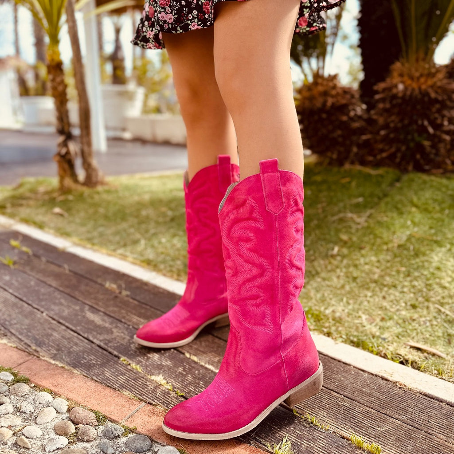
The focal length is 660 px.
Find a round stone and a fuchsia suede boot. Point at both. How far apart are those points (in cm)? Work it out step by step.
Round stone: at (82, 416), depth ≈ 111.3 cm
Fuchsia suede boot: at (258, 313), depth ≈ 110.6 cm
Difference in the image plane ≈ 34.5 cm
Depth difference = 111.3 - 110.6 = 0.7 cm
Distance = sqrt(difference in the image plane^2 + depth difference^2) = sqrt(34.5^2 + 0.7^2) = 34.5 cm
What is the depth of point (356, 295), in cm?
159.4
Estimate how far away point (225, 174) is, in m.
1.283
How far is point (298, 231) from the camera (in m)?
1.118
